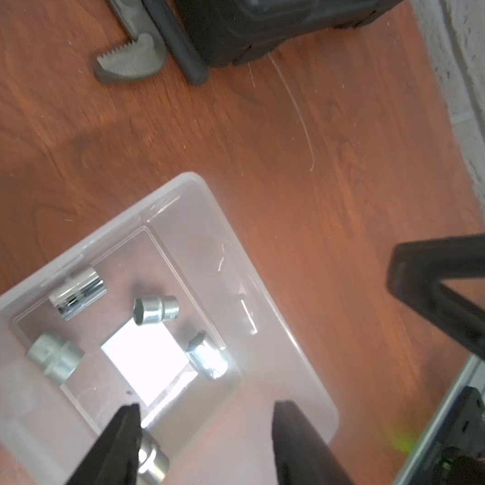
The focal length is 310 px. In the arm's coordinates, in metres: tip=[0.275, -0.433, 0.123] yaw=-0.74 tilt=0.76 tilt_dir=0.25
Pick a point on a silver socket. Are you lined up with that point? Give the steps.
Silver socket: at (157, 309)
Where the gripper would land if it went straight down: (132, 350)
Error right in the picture ≈ 0.014 m
Error up in the picture ≈ 0.023 m
Picture right, in the arm's axes = (cos(yaw), sin(yaw)) = (cos(-0.74), sin(-0.74)) = (0.738, -0.674)
Picture up, in the arm's axes = (-sin(yaw), cos(yaw)) = (0.674, 0.738)
Move = error right × picture right + error up × picture up = 0.014 × (0.738, -0.674) + 0.023 × (0.674, 0.738) = (0.026, 0.008) m
Goal = tip + move = (0.275, -0.433) + (0.026, 0.008) = (0.301, -0.425) m
Distance to move = √(0.026² + 0.008²) = 0.027 m
Lined up (within 0.02 m)? 0.027 ≥ 0.02, so no
